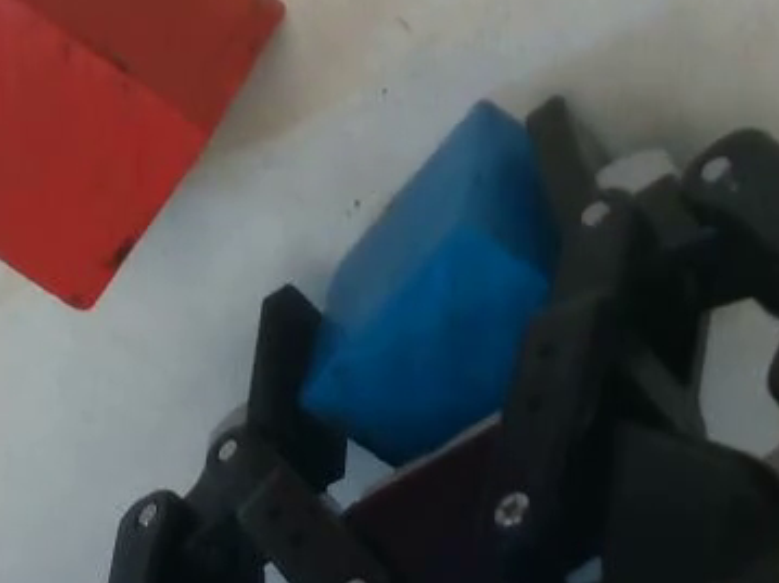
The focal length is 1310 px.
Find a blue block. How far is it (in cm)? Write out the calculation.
Pixel: (441, 284)
Edge pixels: (374, 450), (509, 117)
Apparent size = √((509 − 374)² + (450 − 117)²) = 359 px
Actual size ≈ 6.4 cm
Depth = focal length × actual size ÷ apparent size = 1310 × 6.4 ÷ 359 = 23.4 cm
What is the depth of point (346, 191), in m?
0.271
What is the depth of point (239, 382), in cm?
31.2
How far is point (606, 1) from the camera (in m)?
0.233
